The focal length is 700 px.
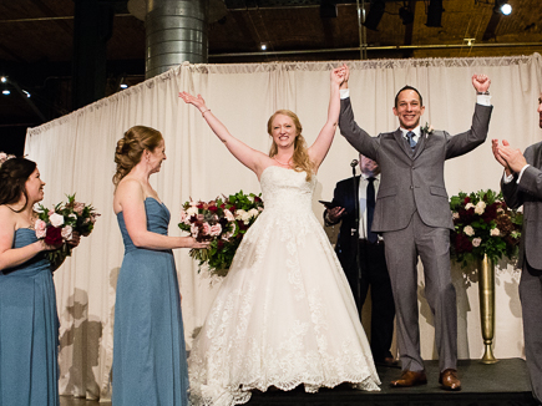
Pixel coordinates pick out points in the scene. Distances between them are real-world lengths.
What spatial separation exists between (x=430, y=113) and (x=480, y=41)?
567 centimetres

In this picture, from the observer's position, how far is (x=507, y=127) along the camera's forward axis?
6.52 m

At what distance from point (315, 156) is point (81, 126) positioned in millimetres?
3981

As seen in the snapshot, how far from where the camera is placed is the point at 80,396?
7.12 m

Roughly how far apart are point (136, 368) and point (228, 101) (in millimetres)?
3860

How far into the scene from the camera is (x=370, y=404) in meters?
3.83

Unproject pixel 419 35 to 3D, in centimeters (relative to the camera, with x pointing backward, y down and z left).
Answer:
(-1161, -280, -248)

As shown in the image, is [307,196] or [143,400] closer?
[143,400]

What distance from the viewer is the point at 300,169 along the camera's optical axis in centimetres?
442

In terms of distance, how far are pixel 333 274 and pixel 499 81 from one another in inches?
136

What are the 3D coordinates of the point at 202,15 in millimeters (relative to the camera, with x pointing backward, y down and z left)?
(-8456, -2218, 798)

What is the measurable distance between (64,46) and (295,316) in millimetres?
10565

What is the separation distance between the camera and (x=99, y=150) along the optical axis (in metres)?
7.43

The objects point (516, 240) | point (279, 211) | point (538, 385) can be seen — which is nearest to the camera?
point (538, 385)

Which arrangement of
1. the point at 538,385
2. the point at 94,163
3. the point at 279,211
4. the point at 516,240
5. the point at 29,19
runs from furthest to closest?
the point at 29,19 → the point at 94,163 → the point at 516,240 → the point at 279,211 → the point at 538,385

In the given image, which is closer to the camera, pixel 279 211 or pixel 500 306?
pixel 279 211

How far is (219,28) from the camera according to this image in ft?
38.4

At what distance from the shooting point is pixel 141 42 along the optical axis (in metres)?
12.6

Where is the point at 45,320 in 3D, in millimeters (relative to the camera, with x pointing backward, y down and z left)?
(-3678, 604, 1147)

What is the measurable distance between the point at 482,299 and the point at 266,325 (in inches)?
95.8

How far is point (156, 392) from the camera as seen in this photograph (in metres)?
3.57

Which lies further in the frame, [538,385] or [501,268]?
[501,268]

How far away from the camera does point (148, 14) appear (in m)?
8.58
